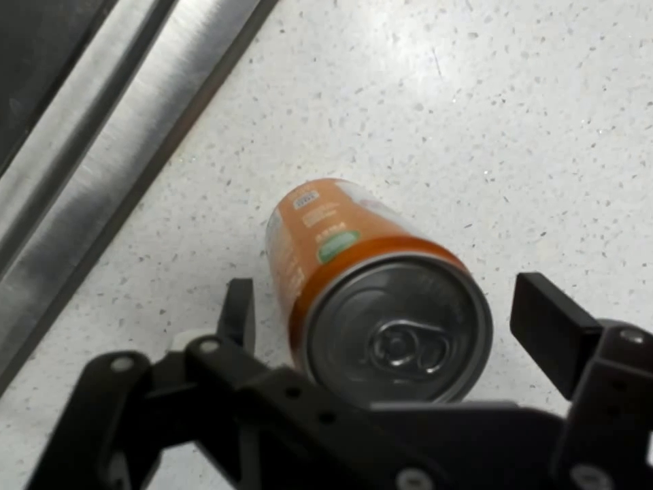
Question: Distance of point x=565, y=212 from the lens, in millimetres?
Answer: Approximately 271 mm

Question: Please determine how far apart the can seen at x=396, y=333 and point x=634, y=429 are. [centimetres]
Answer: Approximately 7.4 cm

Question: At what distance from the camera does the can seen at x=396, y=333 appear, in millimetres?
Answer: Approximately 154 mm

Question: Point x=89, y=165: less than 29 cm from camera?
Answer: Yes

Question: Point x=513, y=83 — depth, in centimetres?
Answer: Approximately 24.4 cm

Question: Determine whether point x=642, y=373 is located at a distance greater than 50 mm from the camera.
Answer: Yes

